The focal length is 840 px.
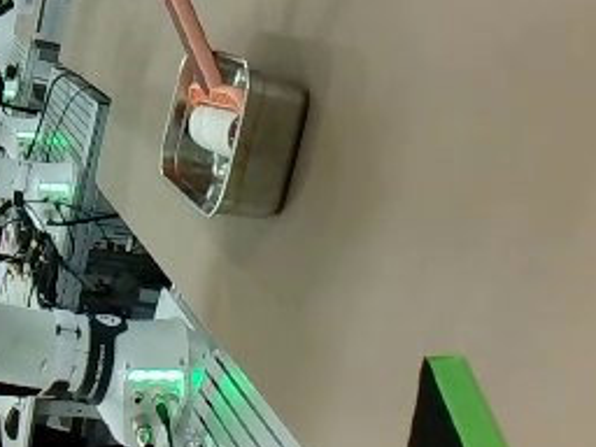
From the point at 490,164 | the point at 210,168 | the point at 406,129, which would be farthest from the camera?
the point at 210,168

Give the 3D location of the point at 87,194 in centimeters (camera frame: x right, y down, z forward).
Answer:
(-55.3, -7.4, 217.2)

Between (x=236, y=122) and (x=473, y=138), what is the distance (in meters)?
0.258

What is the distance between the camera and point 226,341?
0.726 m

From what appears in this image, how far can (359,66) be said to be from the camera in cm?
58.9

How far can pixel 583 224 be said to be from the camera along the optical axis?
0.381 m

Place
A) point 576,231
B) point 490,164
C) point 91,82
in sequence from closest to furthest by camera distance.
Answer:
point 576,231 → point 490,164 → point 91,82

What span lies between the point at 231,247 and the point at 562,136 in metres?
0.395

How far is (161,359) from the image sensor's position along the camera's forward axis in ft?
3.753

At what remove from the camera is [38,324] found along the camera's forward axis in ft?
3.576

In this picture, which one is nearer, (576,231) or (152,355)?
(576,231)

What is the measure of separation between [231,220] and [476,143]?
334 millimetres

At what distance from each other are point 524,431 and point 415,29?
26.5 centimetres

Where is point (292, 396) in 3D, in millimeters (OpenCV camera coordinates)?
(-3, 125, 603)

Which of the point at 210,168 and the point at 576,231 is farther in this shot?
the point at 210,168

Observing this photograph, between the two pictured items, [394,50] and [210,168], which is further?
[210,168]

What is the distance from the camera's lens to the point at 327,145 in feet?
2.029

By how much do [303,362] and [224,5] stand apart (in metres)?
0.423

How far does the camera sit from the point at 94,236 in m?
2.200

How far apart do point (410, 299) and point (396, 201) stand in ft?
0.211

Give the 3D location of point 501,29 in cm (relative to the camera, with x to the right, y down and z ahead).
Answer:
(11.5, -10.6, 45.3)

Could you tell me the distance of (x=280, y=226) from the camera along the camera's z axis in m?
0.666

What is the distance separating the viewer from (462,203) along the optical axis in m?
0.466
